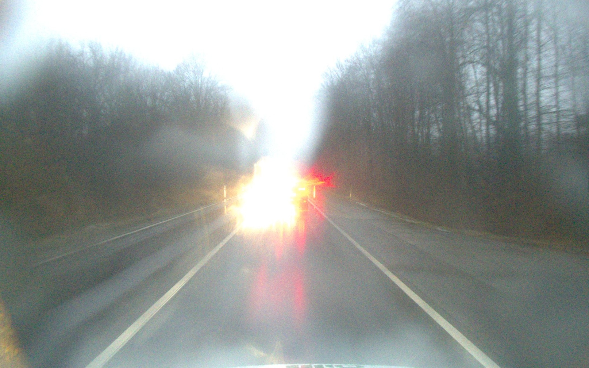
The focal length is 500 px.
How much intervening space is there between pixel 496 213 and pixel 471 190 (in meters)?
3.22

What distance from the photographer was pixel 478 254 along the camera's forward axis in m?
11.7

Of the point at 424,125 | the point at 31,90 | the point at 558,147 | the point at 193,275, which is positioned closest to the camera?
the point at 193,275

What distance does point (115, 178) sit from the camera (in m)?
33.5

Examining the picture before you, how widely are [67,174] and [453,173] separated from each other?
1997 centimetres

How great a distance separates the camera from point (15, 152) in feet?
60.1

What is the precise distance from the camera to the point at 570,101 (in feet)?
53.9

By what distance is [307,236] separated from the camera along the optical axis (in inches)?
945

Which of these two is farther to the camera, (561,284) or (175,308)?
(561,284)

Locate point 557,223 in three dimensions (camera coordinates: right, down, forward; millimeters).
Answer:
(8748, 1374, 16793)

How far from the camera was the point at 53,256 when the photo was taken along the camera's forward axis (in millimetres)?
10966

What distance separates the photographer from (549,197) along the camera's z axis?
1666 cm

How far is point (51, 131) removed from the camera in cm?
2652

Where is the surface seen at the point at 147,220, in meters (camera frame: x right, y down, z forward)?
(-6.28, 1.56, 20.43)

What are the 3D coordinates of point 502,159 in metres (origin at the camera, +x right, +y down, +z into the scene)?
(8.92, -0.93, 21.81)

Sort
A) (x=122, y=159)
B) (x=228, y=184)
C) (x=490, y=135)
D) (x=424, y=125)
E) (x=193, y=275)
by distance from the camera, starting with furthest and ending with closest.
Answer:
1. (x=228, y=184)
2. (x=424, y=125)
3. (x=122, y=159)
4. (x=490, y=135)
5. (x=193, y=275)

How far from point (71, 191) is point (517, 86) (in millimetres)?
21783

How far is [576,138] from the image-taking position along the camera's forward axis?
51.4 feet

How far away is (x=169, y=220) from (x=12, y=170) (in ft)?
20.4

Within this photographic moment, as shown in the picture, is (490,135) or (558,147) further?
(490,135)

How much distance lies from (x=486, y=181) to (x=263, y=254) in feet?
49.1

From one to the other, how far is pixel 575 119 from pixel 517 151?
24.6ft

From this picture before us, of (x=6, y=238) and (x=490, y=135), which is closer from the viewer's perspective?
(x=6, y=238)
